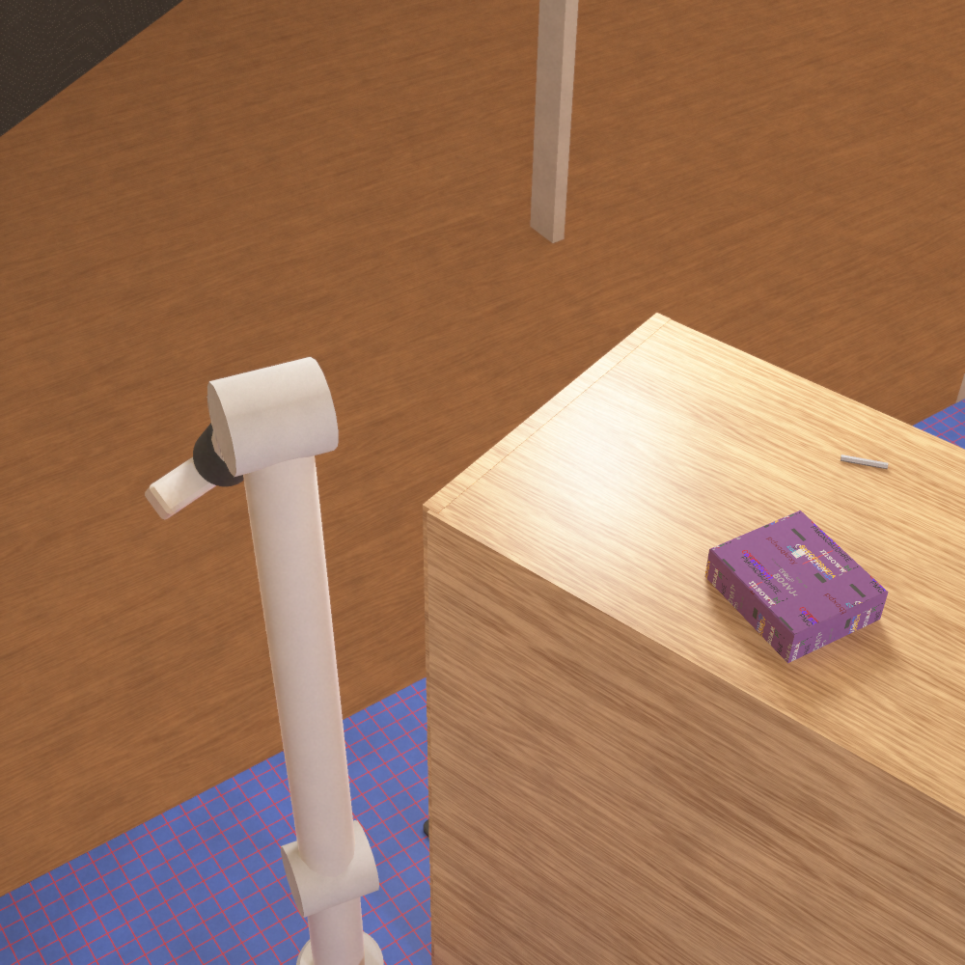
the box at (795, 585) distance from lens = 89 cm.
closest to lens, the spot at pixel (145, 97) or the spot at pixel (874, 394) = The spot at pixel (874, 394).
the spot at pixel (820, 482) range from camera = 100 cm.
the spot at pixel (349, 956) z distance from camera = 133 cm.
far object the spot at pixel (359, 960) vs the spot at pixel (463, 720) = The spot at pixel (359, 960).
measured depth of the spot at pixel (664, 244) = 367 cm.
